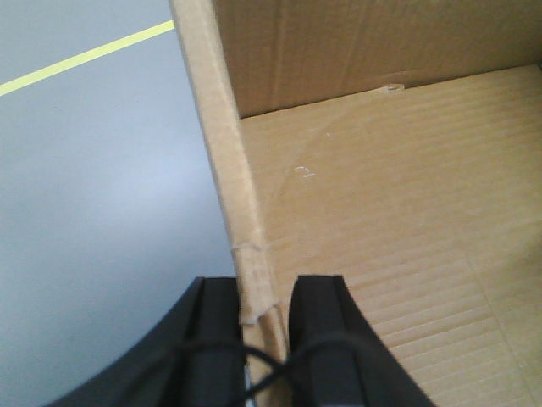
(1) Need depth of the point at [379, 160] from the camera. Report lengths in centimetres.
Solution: 31.9 centimetres.
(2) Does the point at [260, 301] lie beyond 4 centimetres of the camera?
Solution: Yes.
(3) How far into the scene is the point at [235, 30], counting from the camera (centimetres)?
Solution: 24.0 centimetres.
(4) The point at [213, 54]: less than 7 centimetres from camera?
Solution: No.
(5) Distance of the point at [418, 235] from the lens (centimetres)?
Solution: 29.7 centimetres.
